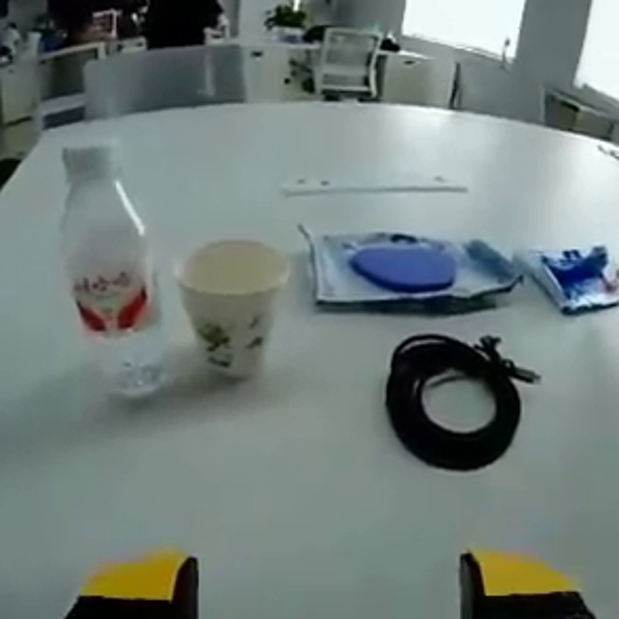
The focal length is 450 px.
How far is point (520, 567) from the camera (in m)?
0.10
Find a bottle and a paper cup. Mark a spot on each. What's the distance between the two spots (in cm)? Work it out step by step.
Bottle: pixel (108, 256), depth: about 21.7 cm
Paper cup: pixel (239, 267), depth: about 30.4 cm
Offset across the image: about 5.8 cm
Depth offset = 30.4 - 21.7 = 8.7 cm
Straight-line distance = sqrt(offset across the image^2 + depth offset^2) = sqrt(5.8^2 + 8.7^2) = 10.5 cm
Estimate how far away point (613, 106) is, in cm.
199.0
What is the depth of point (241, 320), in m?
0.27
